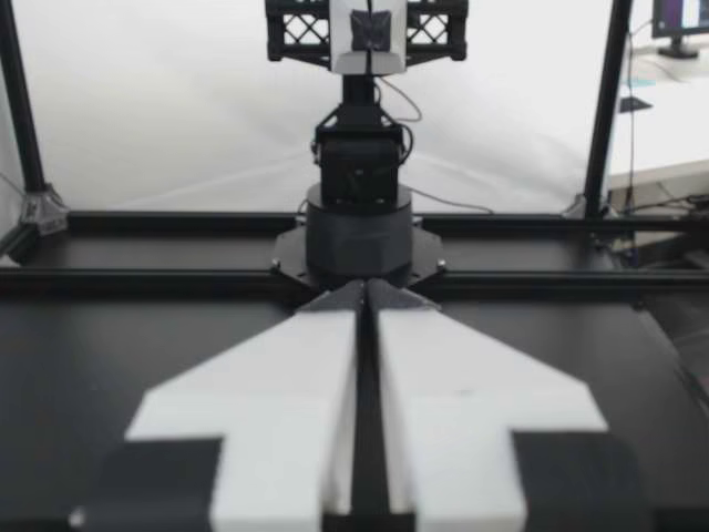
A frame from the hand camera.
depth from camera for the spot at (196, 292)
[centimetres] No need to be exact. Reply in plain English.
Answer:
Looking through the camera, the spot at (196, 292) is about 79 cm away.
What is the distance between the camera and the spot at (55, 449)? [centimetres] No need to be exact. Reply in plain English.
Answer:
From the lens, the spot at (55, 449) is about 56 cm away.
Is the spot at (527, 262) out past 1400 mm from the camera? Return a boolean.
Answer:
false
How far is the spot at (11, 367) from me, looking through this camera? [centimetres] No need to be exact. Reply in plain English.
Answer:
The distance between the lens and the spot at (11, 367) is 66 cm.
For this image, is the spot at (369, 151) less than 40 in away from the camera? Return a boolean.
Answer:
true
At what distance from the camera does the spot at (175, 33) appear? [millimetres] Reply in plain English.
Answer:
The spot at (175, 33) sits 915 mm from the camera.
